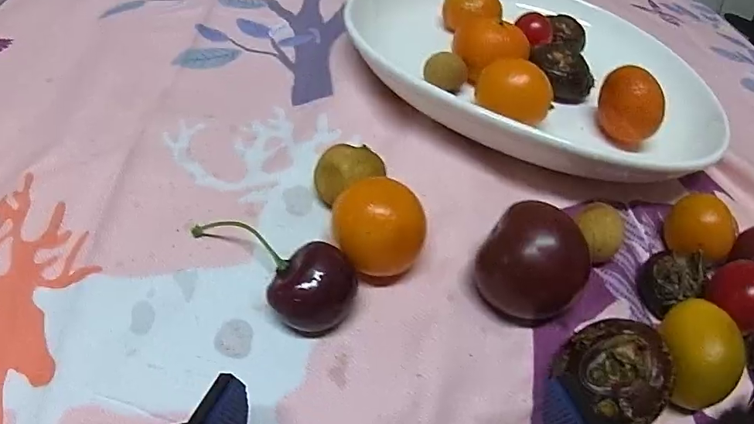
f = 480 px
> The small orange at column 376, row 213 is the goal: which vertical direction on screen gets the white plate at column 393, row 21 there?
Down.
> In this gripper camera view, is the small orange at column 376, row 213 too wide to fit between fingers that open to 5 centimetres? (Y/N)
N.
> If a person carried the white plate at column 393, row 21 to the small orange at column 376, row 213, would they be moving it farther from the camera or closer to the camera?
Closer.
